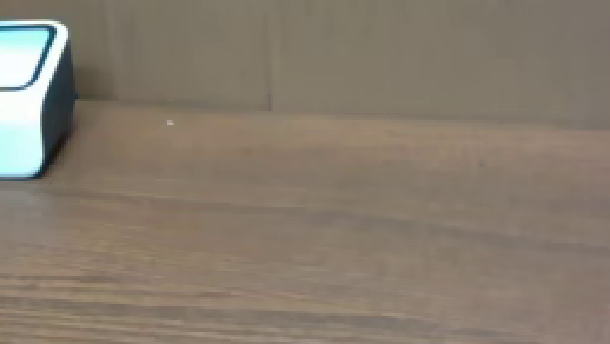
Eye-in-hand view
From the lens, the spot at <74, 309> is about 41.2 cm away.
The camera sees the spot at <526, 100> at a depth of 61.4 cm.
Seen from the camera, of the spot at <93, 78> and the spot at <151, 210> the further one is the spot at <93, 78>.
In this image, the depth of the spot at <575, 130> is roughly 60.8 cm.
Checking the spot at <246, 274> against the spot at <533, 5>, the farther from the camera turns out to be the spot at <533, 5>.
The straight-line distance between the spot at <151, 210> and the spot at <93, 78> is 23.0 cm.
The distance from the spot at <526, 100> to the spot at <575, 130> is 4.0 cm.
